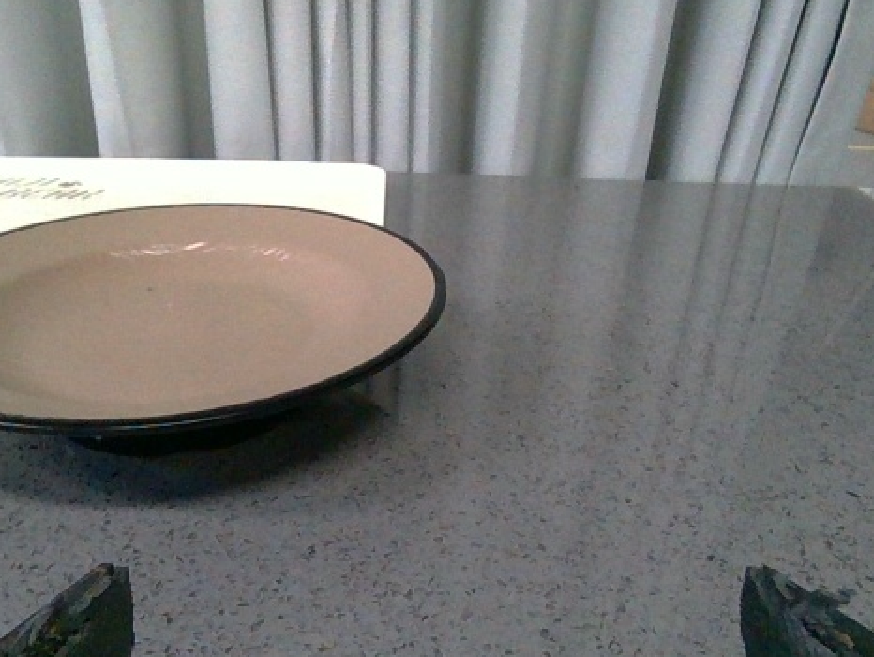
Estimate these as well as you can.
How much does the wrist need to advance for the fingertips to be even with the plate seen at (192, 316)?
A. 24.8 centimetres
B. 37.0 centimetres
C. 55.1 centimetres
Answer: A
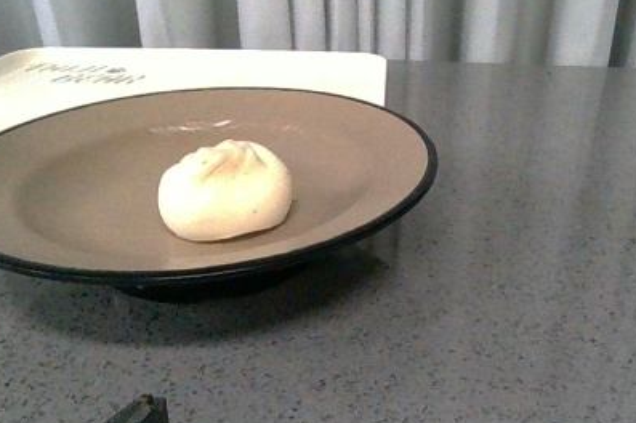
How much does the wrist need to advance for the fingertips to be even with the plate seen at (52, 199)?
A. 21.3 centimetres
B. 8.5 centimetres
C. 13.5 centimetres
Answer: A
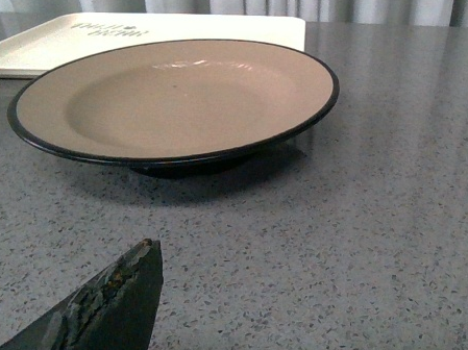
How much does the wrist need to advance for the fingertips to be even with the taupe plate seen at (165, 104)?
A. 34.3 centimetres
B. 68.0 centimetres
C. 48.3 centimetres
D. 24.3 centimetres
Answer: D
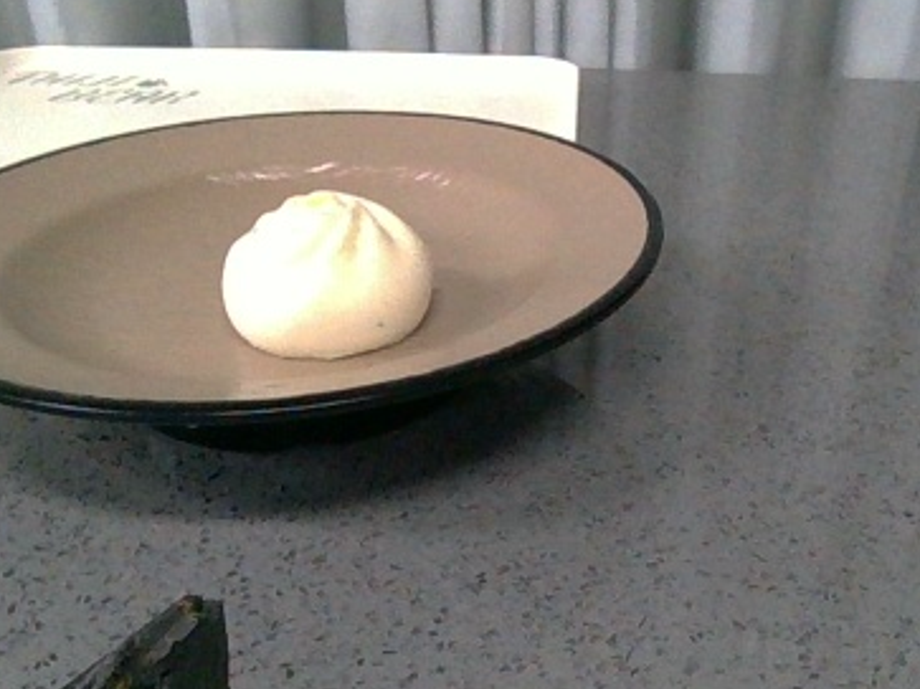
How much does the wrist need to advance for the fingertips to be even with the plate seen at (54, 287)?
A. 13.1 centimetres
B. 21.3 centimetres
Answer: B
